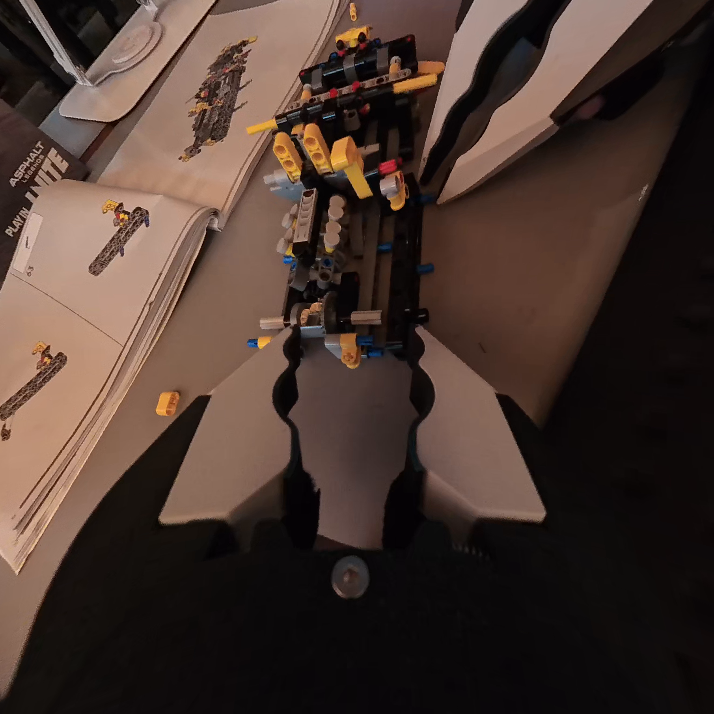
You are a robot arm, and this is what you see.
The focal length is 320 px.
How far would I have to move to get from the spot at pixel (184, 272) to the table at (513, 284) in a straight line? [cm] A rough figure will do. 22
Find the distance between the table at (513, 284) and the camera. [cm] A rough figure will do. 16
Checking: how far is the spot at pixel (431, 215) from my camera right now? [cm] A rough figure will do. 19
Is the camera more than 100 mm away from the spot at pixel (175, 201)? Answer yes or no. Yes
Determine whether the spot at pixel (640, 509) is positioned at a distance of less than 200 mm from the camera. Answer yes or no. Yes
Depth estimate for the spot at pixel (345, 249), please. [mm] 187
